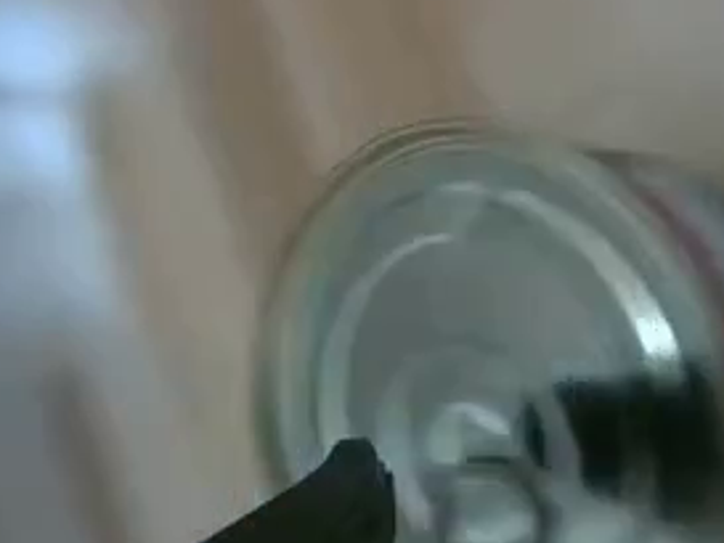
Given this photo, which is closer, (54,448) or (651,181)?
(651,181)

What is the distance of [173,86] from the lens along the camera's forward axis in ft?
0.757

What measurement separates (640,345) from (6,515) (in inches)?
11.21

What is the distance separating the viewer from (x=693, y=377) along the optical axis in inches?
4.05

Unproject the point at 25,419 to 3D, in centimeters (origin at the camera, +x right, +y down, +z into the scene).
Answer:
(-11.0, 5.0, 30.8)

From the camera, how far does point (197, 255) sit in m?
0.229

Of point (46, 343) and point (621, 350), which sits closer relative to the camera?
point (621, 350)

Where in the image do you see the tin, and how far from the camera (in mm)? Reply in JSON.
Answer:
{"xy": [537, 525], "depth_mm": 112}

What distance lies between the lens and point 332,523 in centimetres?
8.2

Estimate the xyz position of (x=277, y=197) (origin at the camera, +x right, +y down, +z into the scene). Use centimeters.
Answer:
(-1.8, -1.7, 20.4)

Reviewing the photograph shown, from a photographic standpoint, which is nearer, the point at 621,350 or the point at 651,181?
the point at 621,350

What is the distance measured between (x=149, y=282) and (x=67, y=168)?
0.168ft

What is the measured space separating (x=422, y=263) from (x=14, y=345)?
0.226m

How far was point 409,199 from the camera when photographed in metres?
0.122

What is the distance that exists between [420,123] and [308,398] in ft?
0.205

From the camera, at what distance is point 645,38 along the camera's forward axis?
0.444 ft

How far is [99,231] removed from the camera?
0.263 metres

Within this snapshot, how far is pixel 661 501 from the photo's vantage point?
105 mm
